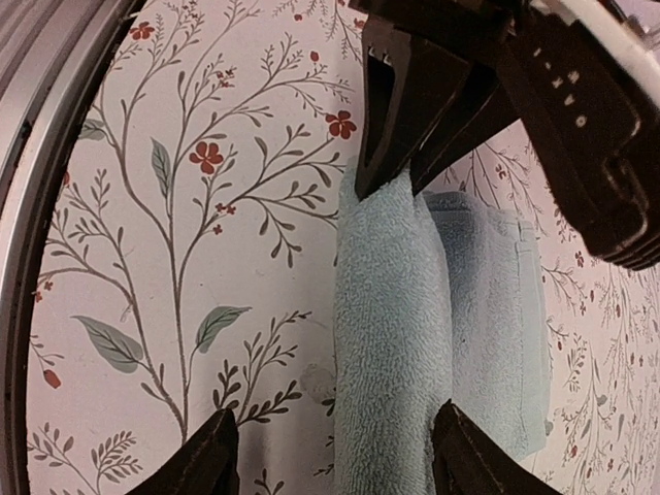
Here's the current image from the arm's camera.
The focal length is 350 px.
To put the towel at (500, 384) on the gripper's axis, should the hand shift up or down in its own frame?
down
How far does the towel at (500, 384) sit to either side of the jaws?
102 millimeters right
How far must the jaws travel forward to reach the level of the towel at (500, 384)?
70 millimeters
